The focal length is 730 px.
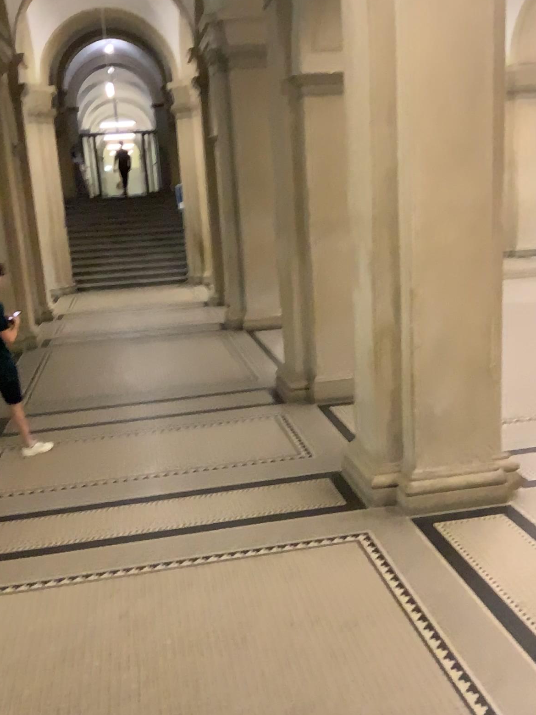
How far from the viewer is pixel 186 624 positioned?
12.5ft

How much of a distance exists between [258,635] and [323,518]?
4.42 feet

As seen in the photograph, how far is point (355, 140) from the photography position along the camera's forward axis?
15.6 ft

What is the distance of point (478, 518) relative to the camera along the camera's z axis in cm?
482

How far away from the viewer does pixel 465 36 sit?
4.39 m

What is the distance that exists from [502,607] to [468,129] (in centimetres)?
281

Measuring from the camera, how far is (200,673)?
3.44 meters

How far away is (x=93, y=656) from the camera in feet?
11.9

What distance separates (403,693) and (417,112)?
10.6 ft

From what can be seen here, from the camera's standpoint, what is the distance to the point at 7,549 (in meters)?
4.68

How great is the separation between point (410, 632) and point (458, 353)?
1934mm

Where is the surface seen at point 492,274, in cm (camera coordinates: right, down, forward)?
(147, -54, 478)

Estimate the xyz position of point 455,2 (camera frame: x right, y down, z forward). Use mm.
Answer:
(1110, -2109, 4329)

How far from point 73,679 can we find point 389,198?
10.8 ft

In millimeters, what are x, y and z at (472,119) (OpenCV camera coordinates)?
(1266, -1477, 4527)

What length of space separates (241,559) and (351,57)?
3.25 meters

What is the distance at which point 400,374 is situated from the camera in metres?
4.85

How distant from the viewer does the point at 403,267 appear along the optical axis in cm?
466
